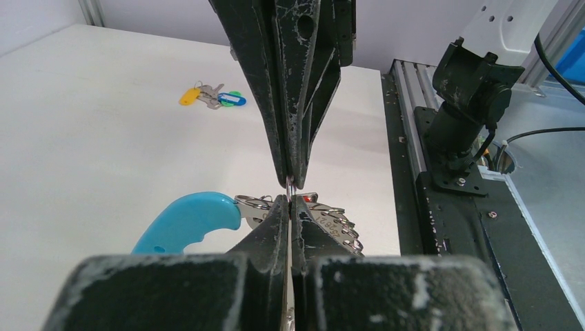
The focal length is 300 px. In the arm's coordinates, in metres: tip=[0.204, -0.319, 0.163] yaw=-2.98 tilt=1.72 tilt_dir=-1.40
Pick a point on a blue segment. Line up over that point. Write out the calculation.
Blue segment: at (203, 212)
Where the gripper would land: (277, 323)
Error right in the image ~ -0.044 m
Error up in the image ~ -0.001 m
Image right, in the arm's axes = (cos(yaw), sin(yaw)) = (cos(-2.98), sin(-2.98)) = (-0.987, -0.161)
Image up, in the arm's axes = (-sin(yaw), cos(yaw)) = (0.161, -0.987)
Move = error right * image right + error up * image up = -0.044 * (-0.987, -0.161) + (-0.001) * (0.161, -0.987) = (0.043, 0.008) m
New position = tip + move = (0.204, -0.319) + (0.043, 0.008) = (0.247, -0.311) m
Length of the move = sqrt(0.043**2 + 0.008**2) = 0.044 m
Lined up before the move (within 0.02 m)? 0.044 >= 0.02, so no
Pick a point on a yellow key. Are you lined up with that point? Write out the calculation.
Yellow key: at (190, 96)
Where the gripper would land: (277, 323)
Error right in the image ~ -0.158 m
Error up in the image ~ 0.349 m
Image right, in the arm's axes = (cos(yaw), sin(yaw)) = (cos(-2.98), sin(-2.98)) = (-0.987, -0.161)
Image up, in the arm's axes = (-sin(yaw), cos(yaw)) = (0.161, -0.987)
Move = error right * image right + error up * image up = -0.158 * (-0.987, -0.161) + 0.349 * (0.161, -0.987) = (0.212, -0.319) m
New position = tip + move = (0.204, -0.319) + (0.212, -0.319) = (0.416, -0.638) m
Length of the move = sqrt(0.212**2 + (-0.319)**2) = 0.383 m
Lined up (within 0.02 m)? 0.383 >= 0.02, so no
